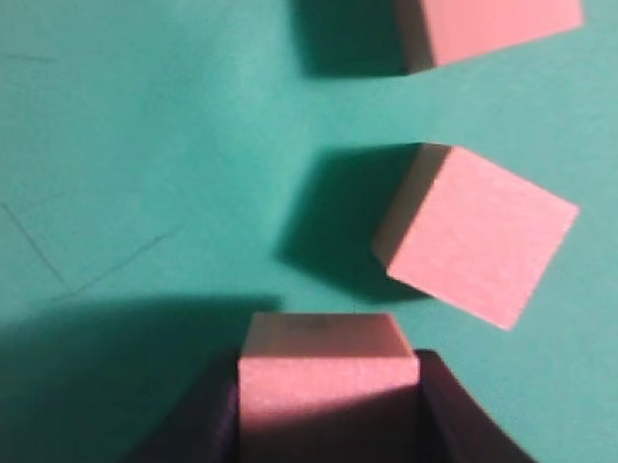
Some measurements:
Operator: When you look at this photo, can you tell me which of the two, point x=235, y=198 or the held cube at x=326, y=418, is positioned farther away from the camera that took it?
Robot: point x=235, y=198
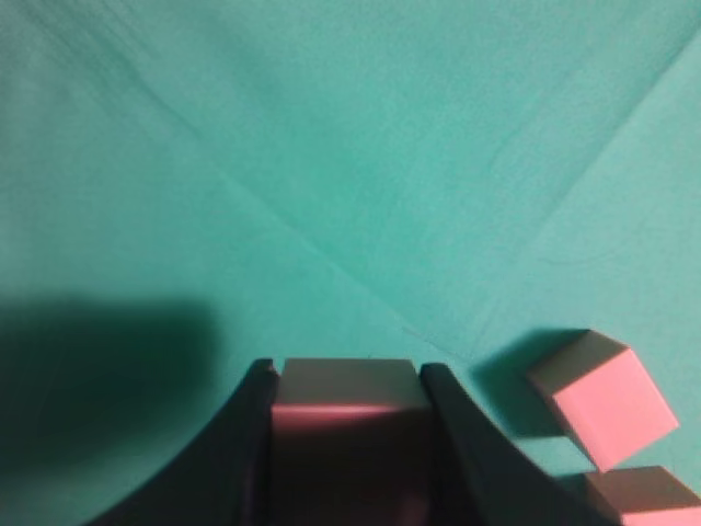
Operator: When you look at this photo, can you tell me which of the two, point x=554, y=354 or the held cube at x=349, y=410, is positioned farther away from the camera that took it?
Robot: point x=554, y=354
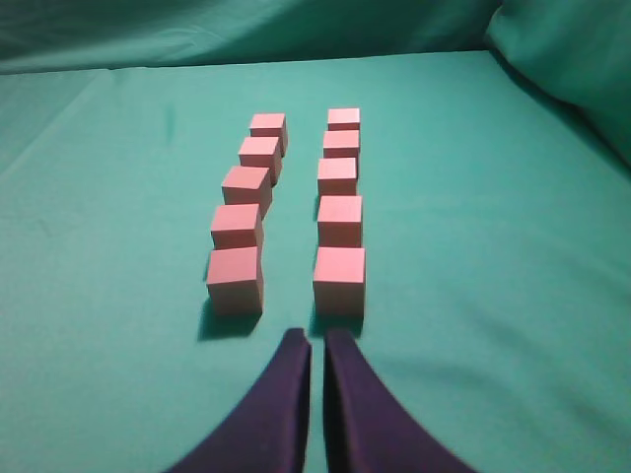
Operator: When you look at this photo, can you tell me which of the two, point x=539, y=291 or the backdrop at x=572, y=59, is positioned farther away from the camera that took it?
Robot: the backdrop at x=572, y=59
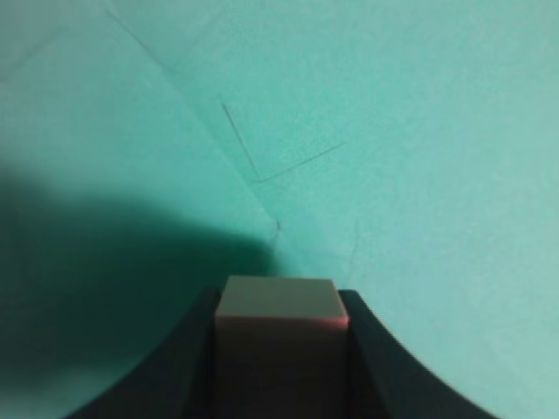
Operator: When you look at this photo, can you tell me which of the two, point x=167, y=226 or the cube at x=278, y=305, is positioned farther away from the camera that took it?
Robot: point x=167, y=226
